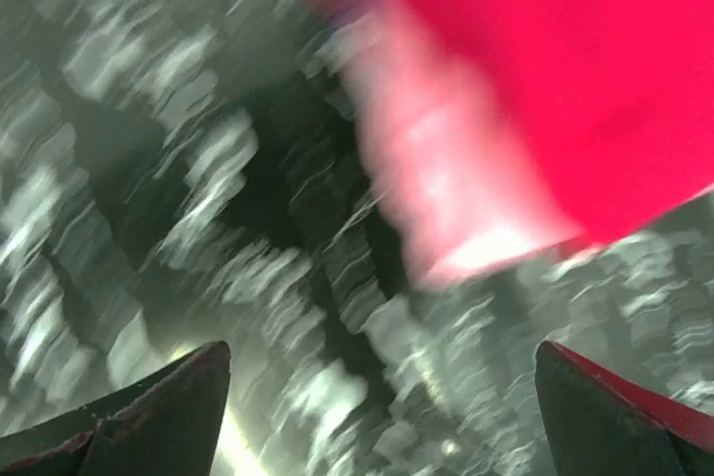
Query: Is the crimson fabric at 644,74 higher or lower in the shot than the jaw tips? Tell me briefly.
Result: The crimson fabric at 644,74 is higher in the shot.
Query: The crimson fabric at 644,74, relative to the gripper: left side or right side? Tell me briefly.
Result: To bring the tool in line with the crimson fabric at 644,74, nudge it right.
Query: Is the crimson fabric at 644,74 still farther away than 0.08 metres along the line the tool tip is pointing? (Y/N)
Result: Y
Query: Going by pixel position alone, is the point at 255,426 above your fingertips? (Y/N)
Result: N.
